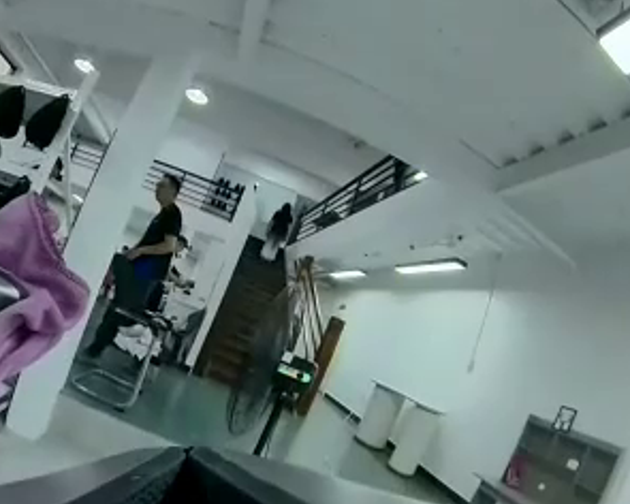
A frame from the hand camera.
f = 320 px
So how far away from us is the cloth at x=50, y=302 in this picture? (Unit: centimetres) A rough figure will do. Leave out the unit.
14
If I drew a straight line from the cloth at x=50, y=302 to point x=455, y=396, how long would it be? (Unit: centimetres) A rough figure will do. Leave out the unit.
407
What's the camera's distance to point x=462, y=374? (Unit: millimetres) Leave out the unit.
3588
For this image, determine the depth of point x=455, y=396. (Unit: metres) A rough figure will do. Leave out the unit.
3.50
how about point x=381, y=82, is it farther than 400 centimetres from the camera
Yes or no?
no
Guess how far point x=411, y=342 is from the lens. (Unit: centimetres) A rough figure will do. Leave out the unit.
457
